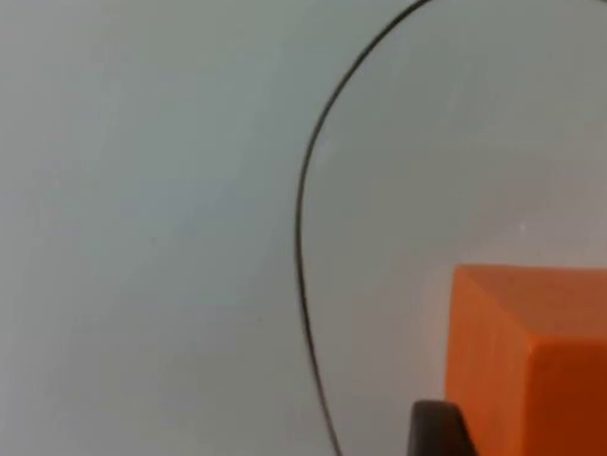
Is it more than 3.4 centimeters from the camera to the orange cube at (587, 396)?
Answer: yes
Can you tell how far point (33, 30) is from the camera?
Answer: about 13.7 centimeters
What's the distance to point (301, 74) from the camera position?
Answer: about 13.4 centimeters
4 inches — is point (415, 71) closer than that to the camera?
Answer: no
